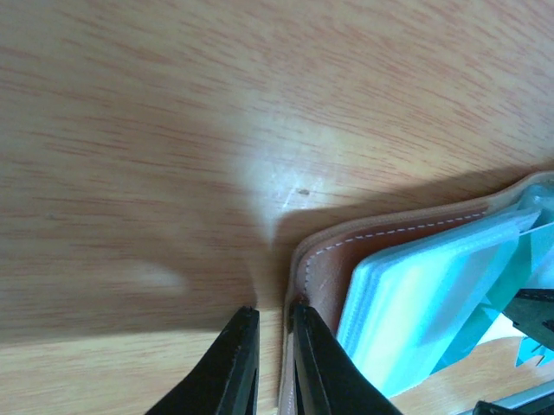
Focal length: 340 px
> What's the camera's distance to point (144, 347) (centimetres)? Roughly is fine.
Roughly 9 centimetres.
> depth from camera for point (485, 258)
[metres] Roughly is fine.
I'd say 0.11 metres.
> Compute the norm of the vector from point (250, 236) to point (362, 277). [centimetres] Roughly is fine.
I'd say 3 centimetres.
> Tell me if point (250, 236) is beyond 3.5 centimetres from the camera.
yes
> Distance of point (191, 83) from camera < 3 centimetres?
no
